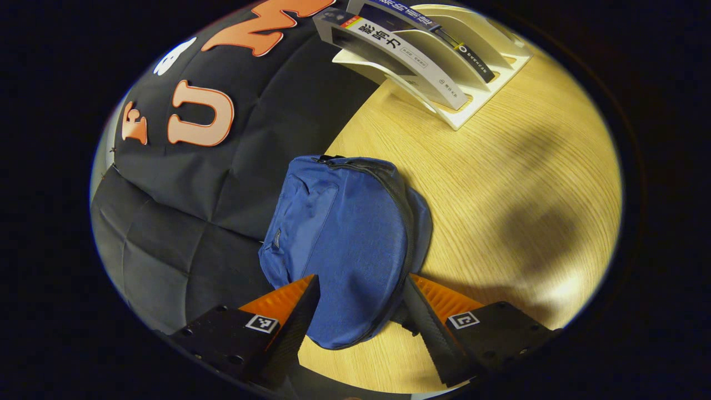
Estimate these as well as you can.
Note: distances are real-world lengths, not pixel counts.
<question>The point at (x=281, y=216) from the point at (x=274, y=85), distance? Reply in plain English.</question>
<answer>About 45.5 centimetres.</answer>
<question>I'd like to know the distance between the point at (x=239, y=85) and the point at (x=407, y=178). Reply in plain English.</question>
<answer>The distance is about 57.9 centimetres.</answer>
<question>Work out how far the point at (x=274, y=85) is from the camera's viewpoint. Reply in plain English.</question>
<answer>About 39.4 centimetres.</answer>
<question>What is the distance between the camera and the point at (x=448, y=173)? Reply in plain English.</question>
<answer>I'd say 18.3 centimetres.</answer>
